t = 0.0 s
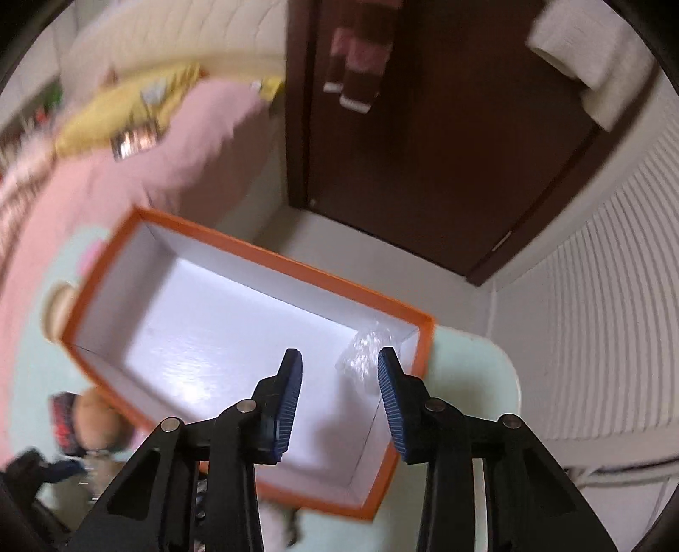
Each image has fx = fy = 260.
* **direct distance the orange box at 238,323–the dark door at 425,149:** 0.611m
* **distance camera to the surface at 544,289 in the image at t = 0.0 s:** 0.542m
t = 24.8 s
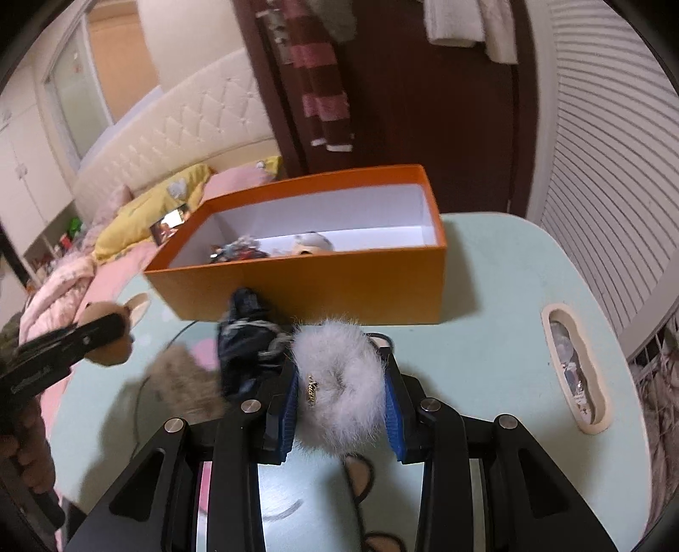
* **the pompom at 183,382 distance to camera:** 0.130m
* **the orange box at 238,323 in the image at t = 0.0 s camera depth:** 0.197m
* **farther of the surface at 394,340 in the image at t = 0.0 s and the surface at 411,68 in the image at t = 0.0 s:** the surface at 411,68 in the image at t = 0.0 s
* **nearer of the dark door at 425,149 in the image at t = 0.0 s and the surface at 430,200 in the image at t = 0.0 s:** the dark door at 425,149 in the image at t = 0.0 s
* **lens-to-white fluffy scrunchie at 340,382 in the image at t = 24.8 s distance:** 0.092m
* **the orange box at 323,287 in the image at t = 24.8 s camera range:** 0.158m
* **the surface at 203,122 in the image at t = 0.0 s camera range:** 0.430m
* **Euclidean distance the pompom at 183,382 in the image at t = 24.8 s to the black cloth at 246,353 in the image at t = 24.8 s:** 0.049m
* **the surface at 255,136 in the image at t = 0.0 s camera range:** 0.552m
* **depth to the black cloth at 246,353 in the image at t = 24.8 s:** 0.133m
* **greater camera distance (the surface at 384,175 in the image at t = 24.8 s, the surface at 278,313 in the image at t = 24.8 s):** the surface at 384,175 in the image at t = 24.8 s
